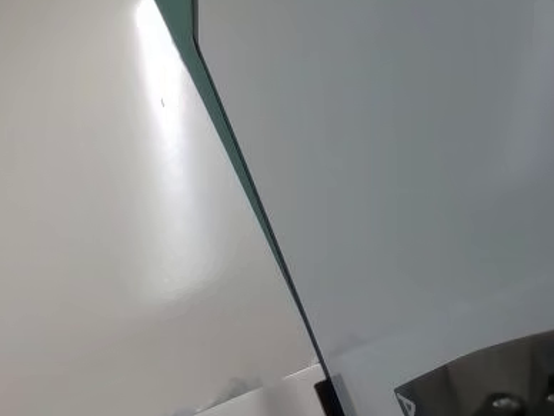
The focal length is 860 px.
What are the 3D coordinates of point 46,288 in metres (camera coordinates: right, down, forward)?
(-0.334, 0.117, 1.301)

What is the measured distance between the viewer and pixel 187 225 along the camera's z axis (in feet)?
4.429

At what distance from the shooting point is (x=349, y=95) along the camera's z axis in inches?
19.47

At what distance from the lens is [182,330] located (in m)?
1.257

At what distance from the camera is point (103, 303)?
1.283m

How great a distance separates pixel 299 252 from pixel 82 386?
54.4 cm

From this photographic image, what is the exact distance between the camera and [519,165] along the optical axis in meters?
0.319

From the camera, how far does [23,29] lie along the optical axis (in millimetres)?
1547

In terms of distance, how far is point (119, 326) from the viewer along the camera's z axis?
49.78 inches

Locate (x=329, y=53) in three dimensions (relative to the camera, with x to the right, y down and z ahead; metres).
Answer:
(0.030, -0.090, 0.505)

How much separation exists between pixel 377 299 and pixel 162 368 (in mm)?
698

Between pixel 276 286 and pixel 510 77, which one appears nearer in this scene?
pixel 510 77

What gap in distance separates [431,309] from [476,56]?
0.193m

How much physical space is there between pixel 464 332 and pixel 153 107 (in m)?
1.093

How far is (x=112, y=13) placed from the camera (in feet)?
5.129

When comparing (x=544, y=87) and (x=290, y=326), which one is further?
(x=290, y=326)

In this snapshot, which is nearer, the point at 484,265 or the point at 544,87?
the point at 544,87

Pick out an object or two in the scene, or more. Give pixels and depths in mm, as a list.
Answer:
- table (14,226): 1356 mm
